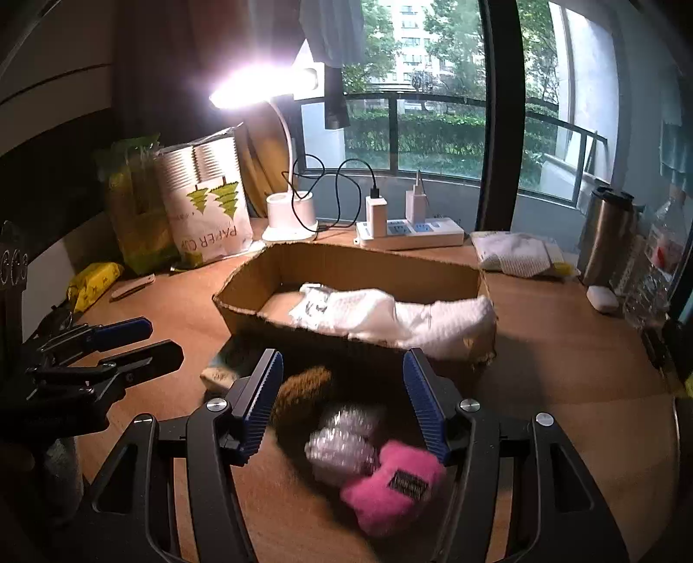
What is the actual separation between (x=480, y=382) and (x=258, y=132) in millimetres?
540

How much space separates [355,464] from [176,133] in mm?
627

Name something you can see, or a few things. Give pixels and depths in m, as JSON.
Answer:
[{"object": "white folded cloth", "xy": [416, 321], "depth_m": 0.213}, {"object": "shallow cardboard box", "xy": [347, 264], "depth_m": 0.319}, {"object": "crinkled silvery wrapper", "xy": [342, 446], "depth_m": 0.155}]

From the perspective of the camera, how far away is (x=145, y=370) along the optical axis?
0.360 feet

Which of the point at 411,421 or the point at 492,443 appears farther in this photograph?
the point at 411,421

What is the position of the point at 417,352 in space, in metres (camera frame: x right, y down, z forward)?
(0.033, 0.030, 0.110)

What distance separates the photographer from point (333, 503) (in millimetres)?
146

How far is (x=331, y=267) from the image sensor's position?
328mm

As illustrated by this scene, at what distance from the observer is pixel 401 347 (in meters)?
0.182

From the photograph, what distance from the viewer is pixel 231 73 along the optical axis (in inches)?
14.00

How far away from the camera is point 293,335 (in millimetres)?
219

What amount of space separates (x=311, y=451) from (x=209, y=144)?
0.430 meters

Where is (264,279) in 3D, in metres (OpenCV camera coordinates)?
(-0.099, -0.005, 0.332)

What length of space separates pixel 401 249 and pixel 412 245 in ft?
0.066

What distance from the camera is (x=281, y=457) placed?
0.180m

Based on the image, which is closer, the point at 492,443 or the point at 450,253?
the point at 492,443

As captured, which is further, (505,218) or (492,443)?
(505,218)

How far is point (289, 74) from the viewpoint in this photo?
10.78 inches
